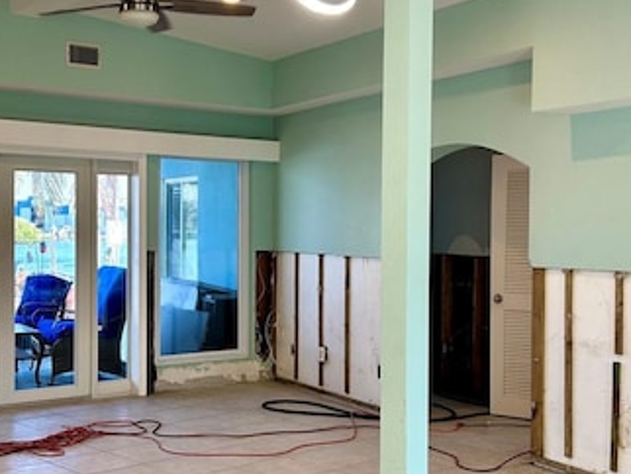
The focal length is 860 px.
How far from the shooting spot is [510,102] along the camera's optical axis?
618 cm

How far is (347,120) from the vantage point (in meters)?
7.71

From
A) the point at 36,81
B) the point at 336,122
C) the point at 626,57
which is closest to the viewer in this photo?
the point at 626,57

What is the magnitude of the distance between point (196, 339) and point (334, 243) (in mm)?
1661

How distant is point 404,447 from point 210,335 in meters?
4.85

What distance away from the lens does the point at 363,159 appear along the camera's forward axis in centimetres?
752

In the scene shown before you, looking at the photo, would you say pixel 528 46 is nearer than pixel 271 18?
Yes

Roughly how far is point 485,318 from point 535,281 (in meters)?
2.09

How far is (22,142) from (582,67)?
4222mm

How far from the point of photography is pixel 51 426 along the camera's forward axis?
20.9 feet

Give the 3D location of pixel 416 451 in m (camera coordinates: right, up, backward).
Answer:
(0.42, -0.92, -3.73)

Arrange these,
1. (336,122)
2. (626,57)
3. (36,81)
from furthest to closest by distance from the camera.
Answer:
(336,122), (36,81), (626,57)

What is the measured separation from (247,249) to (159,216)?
1040 millimetres

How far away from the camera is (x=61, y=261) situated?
7242mm

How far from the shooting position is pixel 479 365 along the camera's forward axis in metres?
7.91

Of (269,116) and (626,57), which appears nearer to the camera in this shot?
(626,57)

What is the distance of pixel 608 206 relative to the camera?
539cm

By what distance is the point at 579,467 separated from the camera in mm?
5523

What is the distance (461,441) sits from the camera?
252 inches

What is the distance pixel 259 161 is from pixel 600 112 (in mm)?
3790

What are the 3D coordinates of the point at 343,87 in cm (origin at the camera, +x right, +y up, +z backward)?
(23, 125, -722)

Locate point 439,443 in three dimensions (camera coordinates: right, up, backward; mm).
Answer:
(887, -1495, -6325)

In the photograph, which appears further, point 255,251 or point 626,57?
point 255,251
